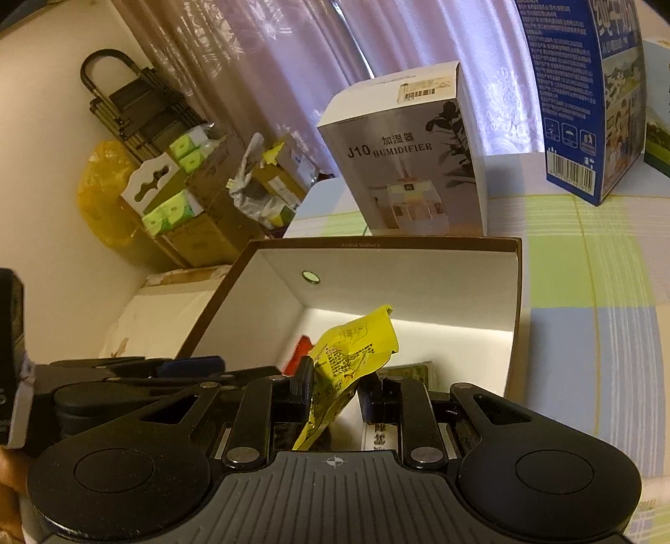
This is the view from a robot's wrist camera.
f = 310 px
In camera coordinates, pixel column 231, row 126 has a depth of 1.429 m.
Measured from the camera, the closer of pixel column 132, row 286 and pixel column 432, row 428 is pixel column 432, row 428.
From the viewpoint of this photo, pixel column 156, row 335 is 1.020 m away.
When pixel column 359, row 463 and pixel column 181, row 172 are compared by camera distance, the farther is pixel column 181, row 172.
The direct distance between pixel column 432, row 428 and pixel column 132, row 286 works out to 1.615 m.
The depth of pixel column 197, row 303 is 1.016 m.
